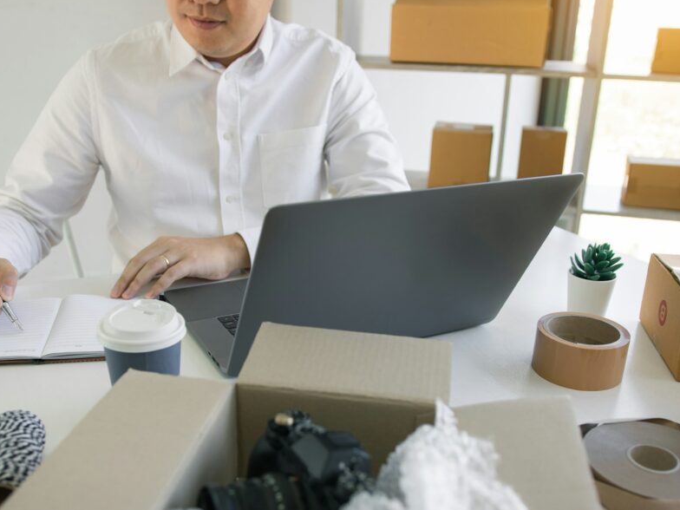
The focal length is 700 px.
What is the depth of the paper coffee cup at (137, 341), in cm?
73.9
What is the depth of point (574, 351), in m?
0.90
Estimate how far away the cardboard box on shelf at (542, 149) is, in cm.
222.7
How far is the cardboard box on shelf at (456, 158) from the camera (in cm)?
220.9
